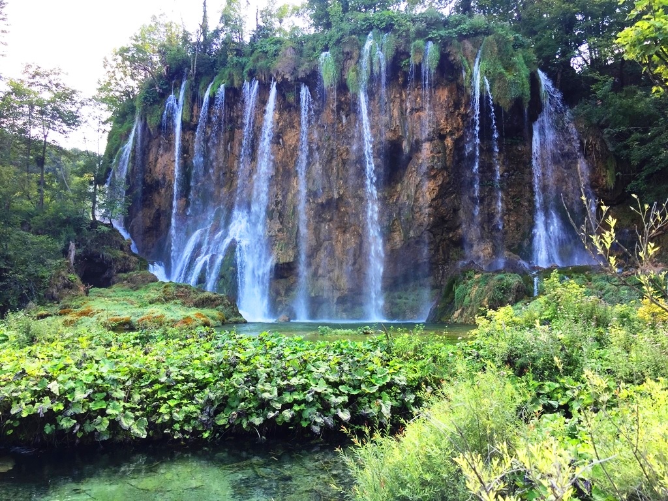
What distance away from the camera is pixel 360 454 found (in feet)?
10.2

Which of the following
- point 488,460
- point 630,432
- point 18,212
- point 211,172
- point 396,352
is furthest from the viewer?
point 211,172

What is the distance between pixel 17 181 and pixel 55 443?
2174cm

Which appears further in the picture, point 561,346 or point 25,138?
point 25,138

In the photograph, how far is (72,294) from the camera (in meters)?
18.9

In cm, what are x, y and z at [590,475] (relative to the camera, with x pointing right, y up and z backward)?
(120, -105, -212)

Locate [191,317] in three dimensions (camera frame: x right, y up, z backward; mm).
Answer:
(-4623, -2169, -14680)

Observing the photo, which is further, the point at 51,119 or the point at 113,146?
the point at 113,146

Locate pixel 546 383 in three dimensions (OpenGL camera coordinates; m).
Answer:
(2.04, -1.28, -4.34)

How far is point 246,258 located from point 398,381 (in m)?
20.7

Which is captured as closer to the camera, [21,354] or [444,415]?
[444,415]

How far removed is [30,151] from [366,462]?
30274mm

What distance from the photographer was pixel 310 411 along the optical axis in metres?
4.68

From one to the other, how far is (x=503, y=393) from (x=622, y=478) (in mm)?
1133

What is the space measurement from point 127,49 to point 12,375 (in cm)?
3661

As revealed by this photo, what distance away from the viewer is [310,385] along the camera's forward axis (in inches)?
192

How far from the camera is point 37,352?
552cm

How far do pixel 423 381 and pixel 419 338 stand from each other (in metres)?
1.14

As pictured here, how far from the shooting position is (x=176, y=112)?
97.4 feet

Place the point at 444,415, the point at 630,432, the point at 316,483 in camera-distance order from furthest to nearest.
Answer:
the point at 316,483, the point at 444,415, the point at 630,432

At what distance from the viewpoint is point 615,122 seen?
2041cm

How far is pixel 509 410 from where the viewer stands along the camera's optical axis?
111 inches

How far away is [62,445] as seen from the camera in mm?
4648
